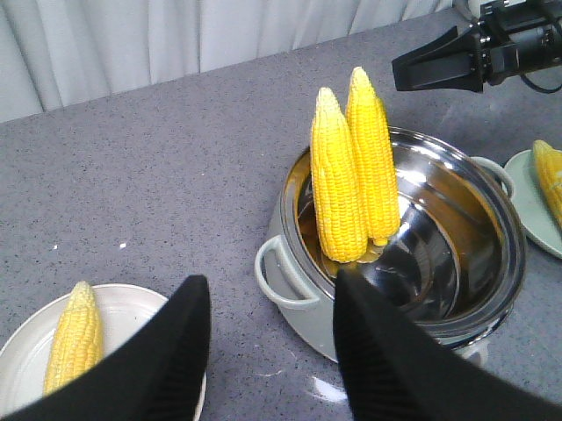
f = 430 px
Based on the image, should the gripper go right or left to steer clear of the beige plate at (x=127, y=306)?
Answer:
right
Right or left — which way should the gripper go to back away from the corn?
Answer:
right
Would you say the pot at (x=451, y=267) sits to the left of the claw? Yes or no?
Answer:
no
To drag the pot at (x=451, y=267) across to the corn, does it go up or down in the image?
Answer:
down
